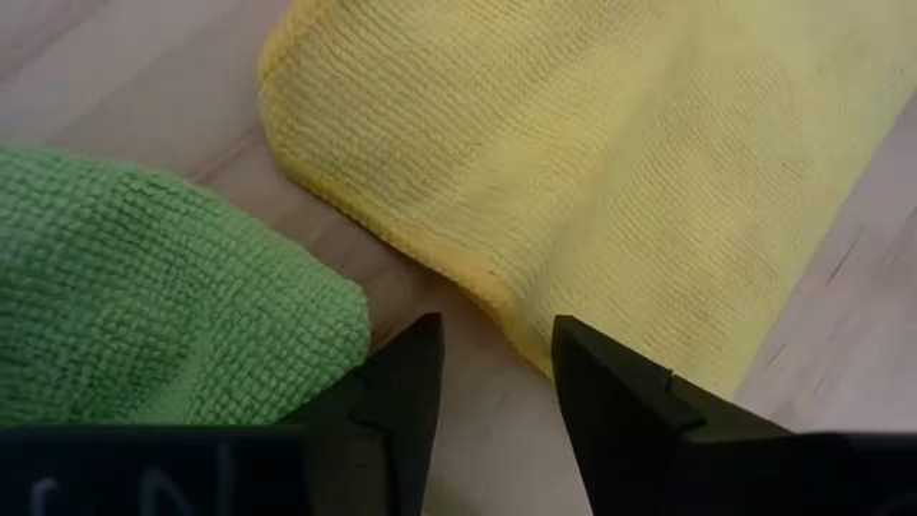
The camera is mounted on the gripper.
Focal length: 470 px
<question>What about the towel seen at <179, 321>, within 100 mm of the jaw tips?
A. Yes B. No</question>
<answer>A. Yes</answer>
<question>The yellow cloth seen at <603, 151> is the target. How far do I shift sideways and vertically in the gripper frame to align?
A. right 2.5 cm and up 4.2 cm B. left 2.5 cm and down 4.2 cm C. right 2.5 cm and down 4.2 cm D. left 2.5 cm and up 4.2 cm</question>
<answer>A. right 2.5 cm and up 4.2 cm</answer>
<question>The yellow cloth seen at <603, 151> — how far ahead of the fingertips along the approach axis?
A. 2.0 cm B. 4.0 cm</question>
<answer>A. 2.0 cm</answer>
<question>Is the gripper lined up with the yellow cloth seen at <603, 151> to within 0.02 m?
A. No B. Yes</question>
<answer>A. No</answer>
